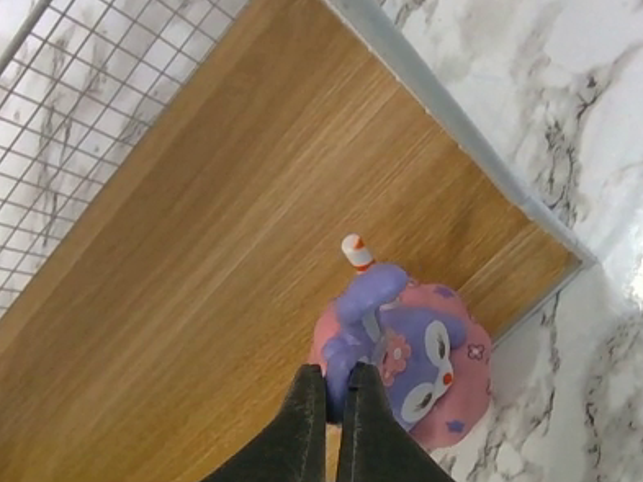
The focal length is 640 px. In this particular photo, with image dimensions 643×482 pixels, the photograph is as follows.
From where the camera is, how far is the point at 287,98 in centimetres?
27.7

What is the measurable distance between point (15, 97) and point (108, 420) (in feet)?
0.713

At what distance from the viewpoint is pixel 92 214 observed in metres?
0.328

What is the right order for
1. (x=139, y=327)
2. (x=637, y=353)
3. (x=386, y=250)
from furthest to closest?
(x=139, y=327) > (x=386, y=250) > (x=637, y=353)

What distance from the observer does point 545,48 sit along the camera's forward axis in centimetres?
23.2

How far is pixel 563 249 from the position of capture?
20.0cm

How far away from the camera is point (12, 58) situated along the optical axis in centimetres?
27.5

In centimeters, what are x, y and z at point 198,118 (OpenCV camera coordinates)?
(-5.5, -5.5, 30.2)

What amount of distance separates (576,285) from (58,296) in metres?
0.250

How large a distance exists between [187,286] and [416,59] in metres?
0.208

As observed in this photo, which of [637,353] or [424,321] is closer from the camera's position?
[424,321]

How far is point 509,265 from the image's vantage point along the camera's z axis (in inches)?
8.18

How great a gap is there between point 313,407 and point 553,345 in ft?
0.397

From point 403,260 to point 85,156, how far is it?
208 mm

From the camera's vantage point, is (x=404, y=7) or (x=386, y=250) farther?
(x=404, y=7)

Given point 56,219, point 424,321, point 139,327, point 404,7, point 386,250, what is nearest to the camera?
point 424,321

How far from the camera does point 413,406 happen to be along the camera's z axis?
0.166 m

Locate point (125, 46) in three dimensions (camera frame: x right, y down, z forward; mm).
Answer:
(-104, -103, 363)

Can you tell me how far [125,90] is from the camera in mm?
353

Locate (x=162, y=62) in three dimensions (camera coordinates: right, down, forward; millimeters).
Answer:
(-80, -90, 342)

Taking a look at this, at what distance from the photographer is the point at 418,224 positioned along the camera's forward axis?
22.9 centimetres

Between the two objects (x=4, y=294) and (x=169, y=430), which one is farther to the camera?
(x=4, y=294)

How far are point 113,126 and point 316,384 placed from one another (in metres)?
0.260
